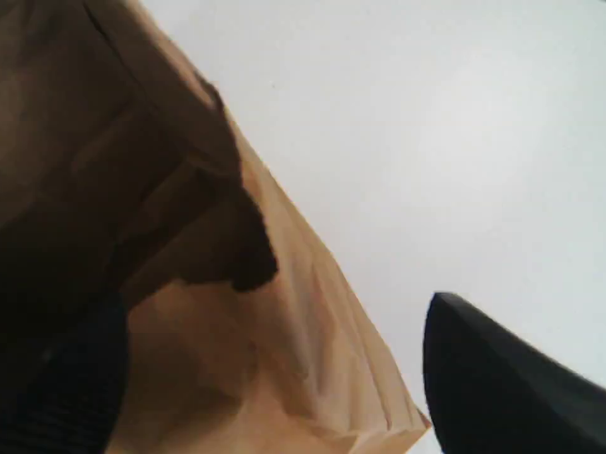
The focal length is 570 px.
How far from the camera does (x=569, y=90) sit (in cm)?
39.7

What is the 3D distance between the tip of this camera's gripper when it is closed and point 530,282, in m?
0.281

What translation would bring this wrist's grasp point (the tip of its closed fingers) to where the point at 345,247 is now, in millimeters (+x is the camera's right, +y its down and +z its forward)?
(35, -9, 272)

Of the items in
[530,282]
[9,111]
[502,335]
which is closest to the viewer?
[502,335]

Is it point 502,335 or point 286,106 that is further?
point 286,106

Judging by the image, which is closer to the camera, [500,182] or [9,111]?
[9,111]

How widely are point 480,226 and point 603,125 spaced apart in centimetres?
10.4

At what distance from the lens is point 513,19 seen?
0.425 meters

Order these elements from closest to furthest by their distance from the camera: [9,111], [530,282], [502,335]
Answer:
1. [502,335]
2. [9,111]
3. [530,282]

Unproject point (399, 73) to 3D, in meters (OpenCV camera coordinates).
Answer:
(0.072, -0.115, 0.430)

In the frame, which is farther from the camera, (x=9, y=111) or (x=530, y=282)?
(x=530, y=282)

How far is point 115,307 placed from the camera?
0.361ft

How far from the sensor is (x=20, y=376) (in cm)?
8.0

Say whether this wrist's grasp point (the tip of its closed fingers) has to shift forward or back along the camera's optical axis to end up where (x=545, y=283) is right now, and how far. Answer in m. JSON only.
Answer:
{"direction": "forward", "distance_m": 0.239}

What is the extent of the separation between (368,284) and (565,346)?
0.118m

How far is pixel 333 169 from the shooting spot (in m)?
0.410

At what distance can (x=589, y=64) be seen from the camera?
40.0cm

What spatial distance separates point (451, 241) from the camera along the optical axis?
38.2 cm

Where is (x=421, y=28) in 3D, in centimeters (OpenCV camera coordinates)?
(9.1, -15.3, 43.9)

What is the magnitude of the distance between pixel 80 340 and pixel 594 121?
38.1 centimetres

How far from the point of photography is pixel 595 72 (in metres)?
0.397

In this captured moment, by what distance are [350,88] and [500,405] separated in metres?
0.362

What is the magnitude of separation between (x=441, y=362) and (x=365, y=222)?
0.943 feet

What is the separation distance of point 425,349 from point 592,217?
0.291 m

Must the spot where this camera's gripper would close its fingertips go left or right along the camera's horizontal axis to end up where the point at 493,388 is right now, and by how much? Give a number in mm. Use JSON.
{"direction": "right", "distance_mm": 35}

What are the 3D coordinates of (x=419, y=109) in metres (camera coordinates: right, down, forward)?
(0.084, -0.085, 0.417)

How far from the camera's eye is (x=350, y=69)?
0.431 metres
